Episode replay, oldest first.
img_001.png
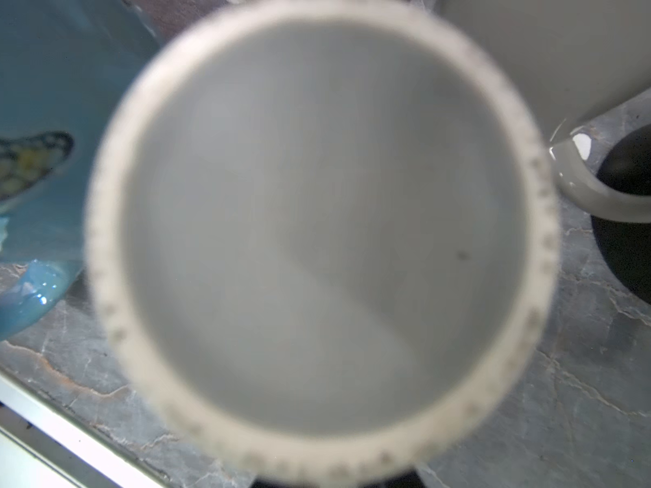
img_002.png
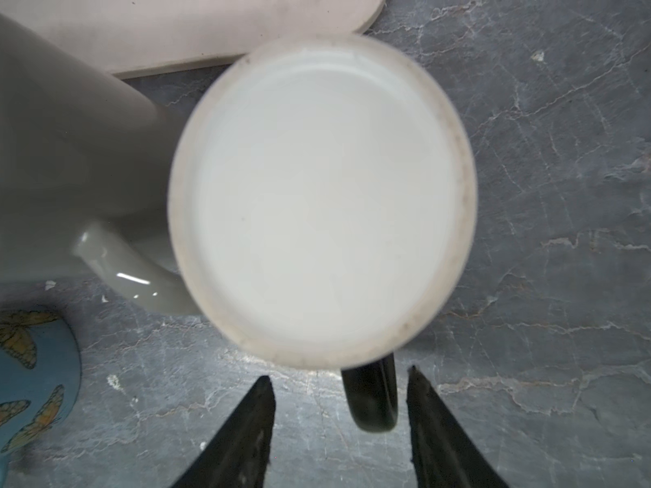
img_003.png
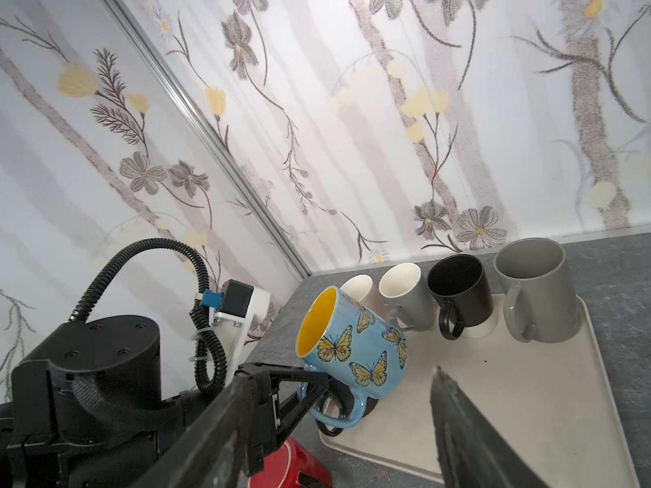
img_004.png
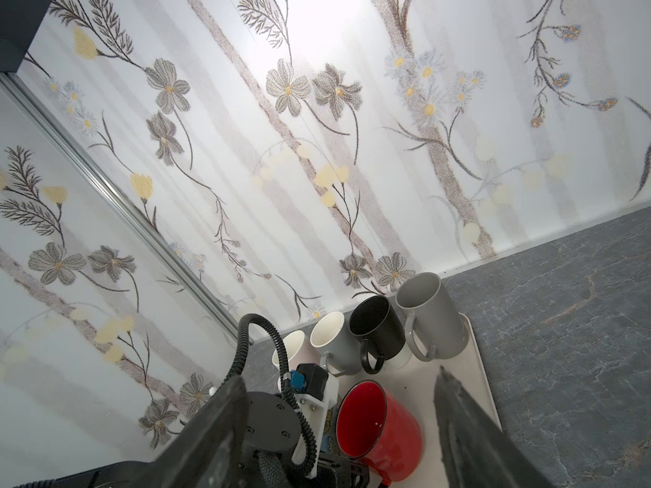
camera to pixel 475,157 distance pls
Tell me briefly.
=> Approximately 52.1 centimeters.
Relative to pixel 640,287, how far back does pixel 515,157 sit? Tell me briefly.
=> Looks like 14.1 centimeters.
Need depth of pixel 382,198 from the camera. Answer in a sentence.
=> It's roughly 62.4 centimeters from the lens.
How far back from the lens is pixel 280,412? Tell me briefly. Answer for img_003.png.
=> Depth: 26.7 centimeters.
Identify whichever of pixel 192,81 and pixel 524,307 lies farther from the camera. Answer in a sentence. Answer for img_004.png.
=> Pixel 192,81 is deeper.
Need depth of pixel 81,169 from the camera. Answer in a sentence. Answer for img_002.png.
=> It's roughly 8.2 centimeters from the lens.
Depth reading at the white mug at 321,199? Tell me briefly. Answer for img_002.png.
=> Approximately 6.3 centimeters.
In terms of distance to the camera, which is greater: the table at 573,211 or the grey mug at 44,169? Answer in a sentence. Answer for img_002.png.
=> The farther one is the table.
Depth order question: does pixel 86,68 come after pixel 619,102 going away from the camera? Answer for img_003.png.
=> yes
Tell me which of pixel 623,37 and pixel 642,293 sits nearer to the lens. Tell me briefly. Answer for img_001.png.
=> Looks like pixel 623,37.
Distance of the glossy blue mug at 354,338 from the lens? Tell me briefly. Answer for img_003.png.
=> Estimated at 29.4 centimeters.
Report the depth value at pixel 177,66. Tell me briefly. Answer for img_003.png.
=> 78.1 centimeters, roughly.
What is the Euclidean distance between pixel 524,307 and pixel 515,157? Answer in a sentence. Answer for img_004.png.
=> My estimate is 25.5 centimeters.
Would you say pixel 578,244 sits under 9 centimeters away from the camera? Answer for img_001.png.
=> no
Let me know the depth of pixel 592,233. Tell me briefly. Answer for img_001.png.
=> Around 12.7 centimeters.
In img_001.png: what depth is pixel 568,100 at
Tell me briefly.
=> 8.4 centimeters.
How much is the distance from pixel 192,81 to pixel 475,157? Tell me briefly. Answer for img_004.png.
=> Looks like 64.6 centimeters.
